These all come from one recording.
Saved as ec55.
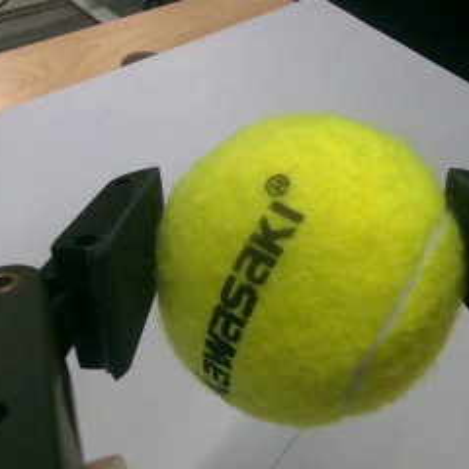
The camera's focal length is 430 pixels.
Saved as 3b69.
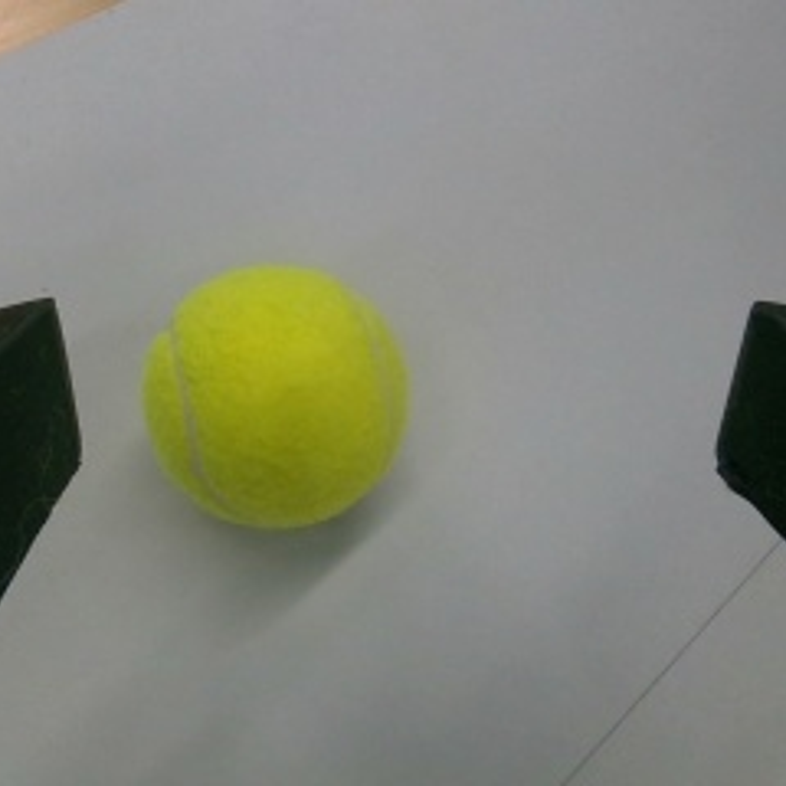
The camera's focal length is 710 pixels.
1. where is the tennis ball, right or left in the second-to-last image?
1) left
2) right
2) right
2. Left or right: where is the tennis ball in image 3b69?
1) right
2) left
2) left
